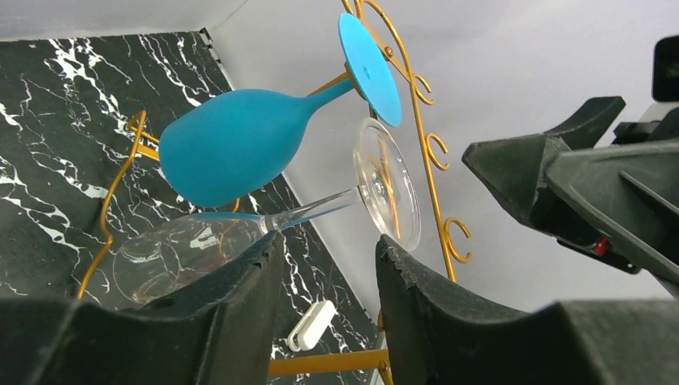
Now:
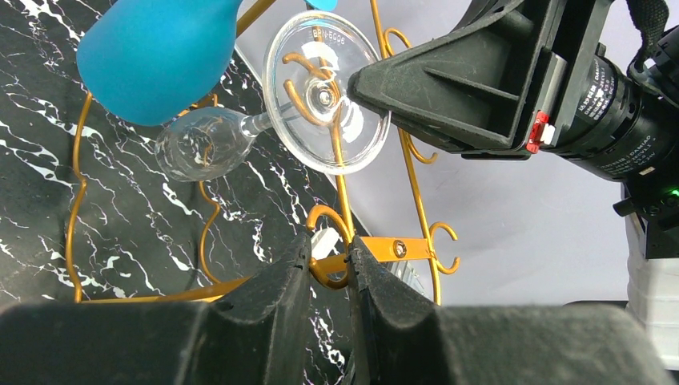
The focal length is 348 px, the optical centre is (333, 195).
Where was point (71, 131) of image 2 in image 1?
[88, 191]
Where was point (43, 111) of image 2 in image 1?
[63, 171]
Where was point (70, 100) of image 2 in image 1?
[90, 161]
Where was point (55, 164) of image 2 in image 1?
[66, 225]
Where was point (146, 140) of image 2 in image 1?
[158, 204]
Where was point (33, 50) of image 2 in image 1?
[63, 110]
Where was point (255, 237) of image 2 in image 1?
hidden
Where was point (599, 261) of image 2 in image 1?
hidden
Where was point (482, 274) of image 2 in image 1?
hidden
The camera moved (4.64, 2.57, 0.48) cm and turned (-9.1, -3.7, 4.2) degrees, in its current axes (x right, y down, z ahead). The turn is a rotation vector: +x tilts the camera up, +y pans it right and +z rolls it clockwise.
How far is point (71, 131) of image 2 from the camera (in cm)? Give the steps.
In image 1: (88, 191)
Lens distortion: small
With the camera's turn undone = (88, 191) rotated by (9.1, 3.7, -4.2) degrees = (116, 153)
Parallax in x = 116 - 71 = 45 px
Pixels from centre = 116 - 333 = -217 px
Depth = (focal length * move right - pixels from centre * move ahead) / parallax = (348 * 4.64 - (-217) * 0.48) / 45 = (1614.72 - (-104.16)) / 45 = 1718.88 / 45 = 38.2 cm
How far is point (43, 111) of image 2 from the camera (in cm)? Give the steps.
In image 1: (63, 171)
Lens distortion: small
With the camera's turn undone = (63, 171) rotated by (9.1, 3.7, -4.2) degrees = (90, 136)
Parallax in x = 90 - 43 = 47 px
Pixels from centre = 90 - 333 = -243 px
Depth = (focal length * move right - pixels from centre * move ahead) / parallax = (348 * 4.64 - (-243) * 0.48) / 47 = (1614.72 - (-116.64)) / 47 = 1731.36 / 47 = 36.8 cm
